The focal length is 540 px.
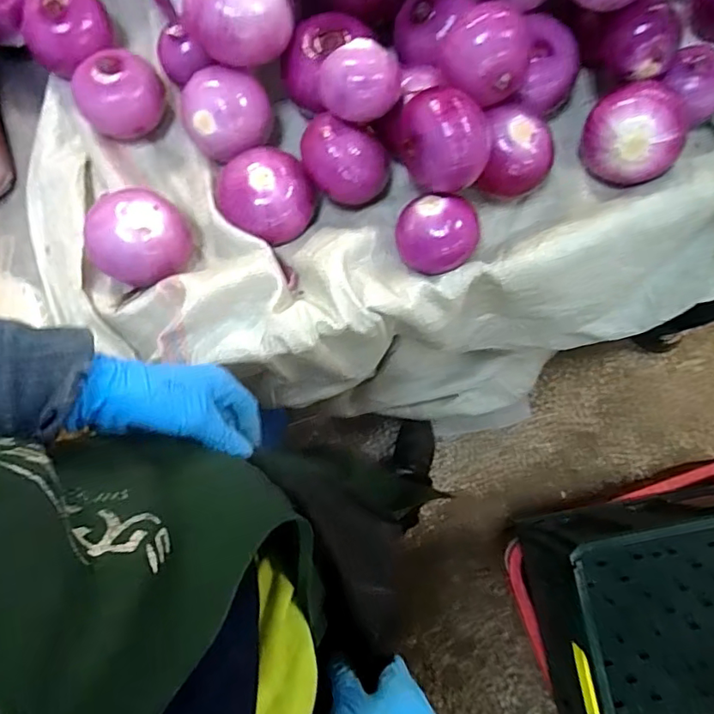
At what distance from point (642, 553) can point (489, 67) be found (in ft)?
2.916

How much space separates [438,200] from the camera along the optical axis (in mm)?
475

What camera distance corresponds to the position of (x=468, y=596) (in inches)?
50.72

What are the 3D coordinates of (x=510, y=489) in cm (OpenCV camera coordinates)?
(37.7, 32.6, 133.0)

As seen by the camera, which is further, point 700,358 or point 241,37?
point 700,358

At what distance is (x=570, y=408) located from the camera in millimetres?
1367

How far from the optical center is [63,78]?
586mm

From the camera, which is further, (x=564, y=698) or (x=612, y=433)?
(x=612, y=433)

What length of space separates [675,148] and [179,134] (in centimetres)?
48.6

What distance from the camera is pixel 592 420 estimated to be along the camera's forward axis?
136.3 cm

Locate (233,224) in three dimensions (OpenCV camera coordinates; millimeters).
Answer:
(-118, -127, 519)

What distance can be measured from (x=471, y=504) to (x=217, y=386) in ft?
3.387

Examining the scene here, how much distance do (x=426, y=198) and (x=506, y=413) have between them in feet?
3.194

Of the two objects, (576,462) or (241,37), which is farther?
(576,462)

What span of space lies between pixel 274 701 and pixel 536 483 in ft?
3.713

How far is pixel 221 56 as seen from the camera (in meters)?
0.497

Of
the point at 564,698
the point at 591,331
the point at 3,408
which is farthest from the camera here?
the point at 564,698

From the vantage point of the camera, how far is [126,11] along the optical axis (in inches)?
24.86

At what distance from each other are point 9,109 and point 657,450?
1.445 m

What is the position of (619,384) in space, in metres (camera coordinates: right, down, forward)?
(0.665, 0.069, 1.372)

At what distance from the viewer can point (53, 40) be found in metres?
0.554

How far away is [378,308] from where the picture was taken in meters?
0.487

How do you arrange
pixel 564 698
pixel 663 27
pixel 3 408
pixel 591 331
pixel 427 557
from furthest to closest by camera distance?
pixel 427 557 → pixel 564 698 → pixel 591 331 → pixel 663 27 → pixel 3 408
